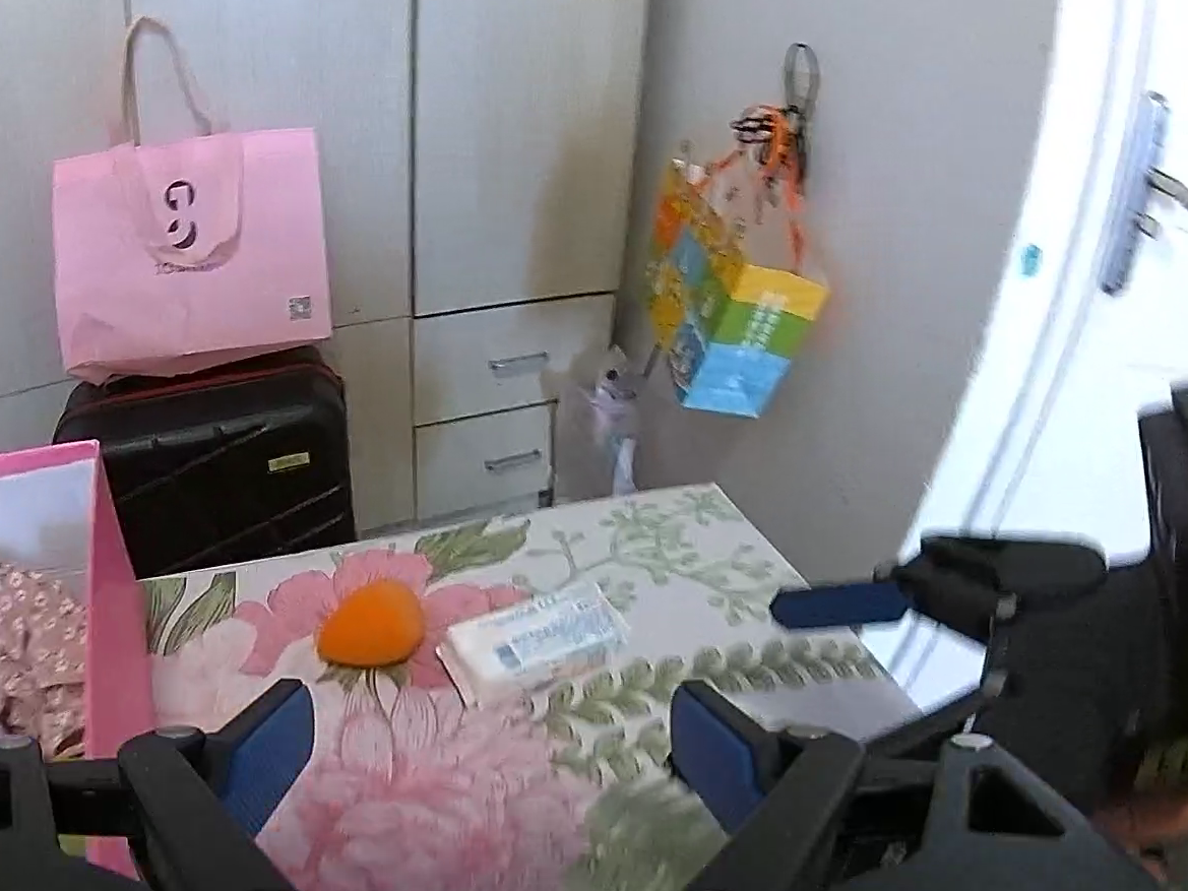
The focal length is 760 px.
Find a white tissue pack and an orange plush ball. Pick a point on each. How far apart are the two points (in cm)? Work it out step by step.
White tissue pack: at (538, 647), depth ≈ 36.0 cm
Orange plush ball: at (372, 629), depth ≈ 35.7 cm
Difference in the image plane ≈ 7.9 cm
Depth difference = 36.0 - 35.7 = 0.3 cm
Total distance = √(difference in the image plane² + depth difference²) = √(7.9² + 0.3²) = 7.9 cm
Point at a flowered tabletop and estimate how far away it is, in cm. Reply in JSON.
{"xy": [436, 805], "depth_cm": 31.3}
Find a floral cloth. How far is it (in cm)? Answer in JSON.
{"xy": [40, 647], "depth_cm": 26.9}
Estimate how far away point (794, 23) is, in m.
0.681
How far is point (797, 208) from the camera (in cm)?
73.6
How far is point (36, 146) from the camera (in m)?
0.707
